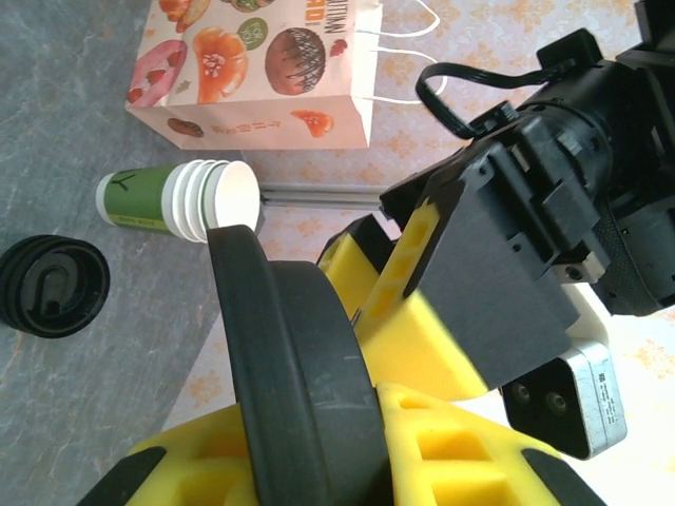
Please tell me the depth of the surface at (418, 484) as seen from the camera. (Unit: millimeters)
55 mm.

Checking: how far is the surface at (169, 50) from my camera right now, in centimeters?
47.8 cm.

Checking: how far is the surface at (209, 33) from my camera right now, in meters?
0.465 m.

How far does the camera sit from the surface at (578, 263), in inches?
5.3 in.

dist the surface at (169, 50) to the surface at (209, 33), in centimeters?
5.4 cm.

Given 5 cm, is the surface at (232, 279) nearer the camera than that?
No.

